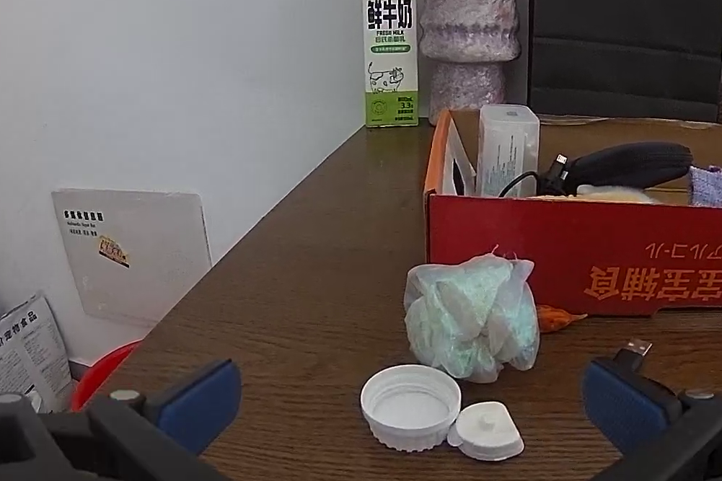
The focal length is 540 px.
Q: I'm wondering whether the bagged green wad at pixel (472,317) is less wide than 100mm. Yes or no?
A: yes
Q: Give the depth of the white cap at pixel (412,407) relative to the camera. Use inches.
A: about 8.5in
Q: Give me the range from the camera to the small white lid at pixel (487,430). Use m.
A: about 0.208m
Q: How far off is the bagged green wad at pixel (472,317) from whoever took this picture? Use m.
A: about 0.218m
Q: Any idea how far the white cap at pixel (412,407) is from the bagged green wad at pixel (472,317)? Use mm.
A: about 45mm
